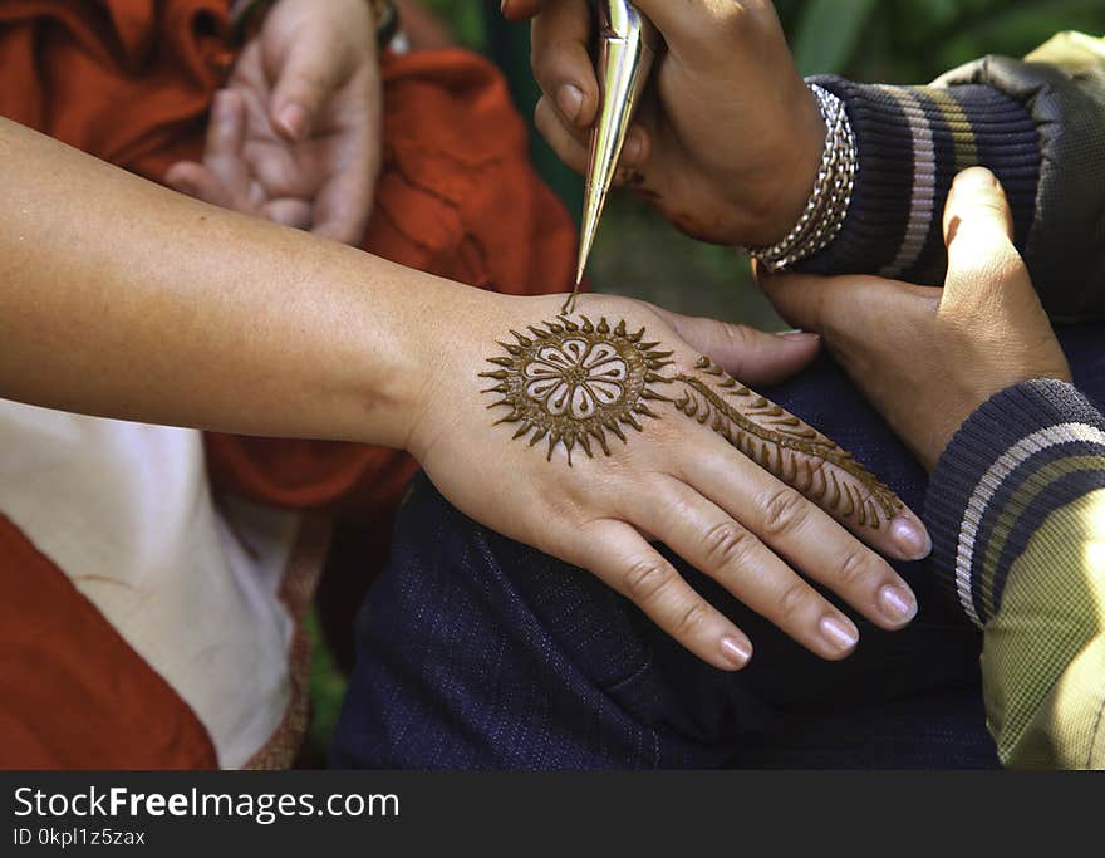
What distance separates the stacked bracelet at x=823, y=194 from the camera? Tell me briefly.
Approximately 57.3 centimetres.

